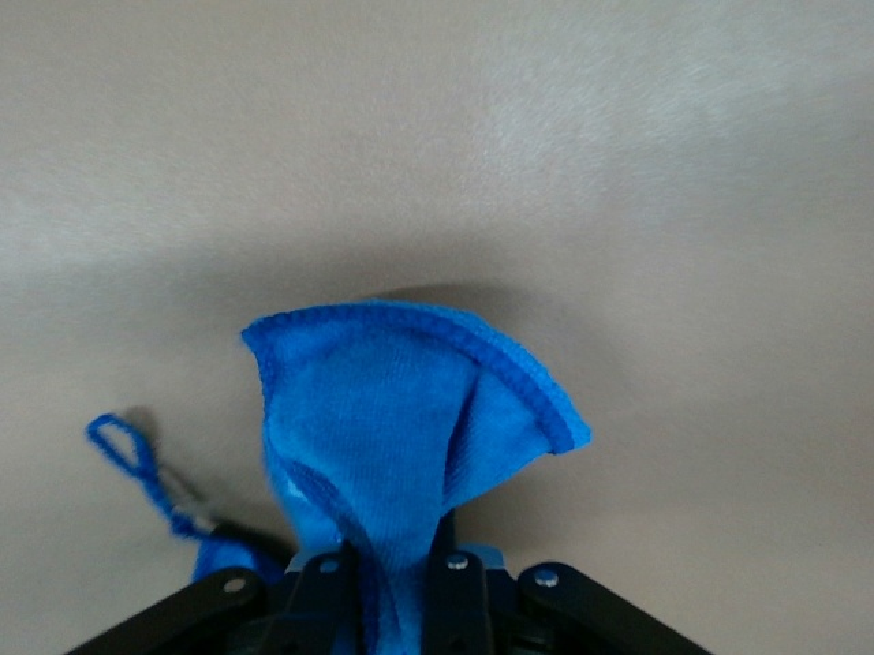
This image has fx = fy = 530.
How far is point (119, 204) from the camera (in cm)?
15.3
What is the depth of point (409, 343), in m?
0.14
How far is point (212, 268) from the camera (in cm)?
15.7
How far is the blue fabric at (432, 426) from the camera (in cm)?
15.1
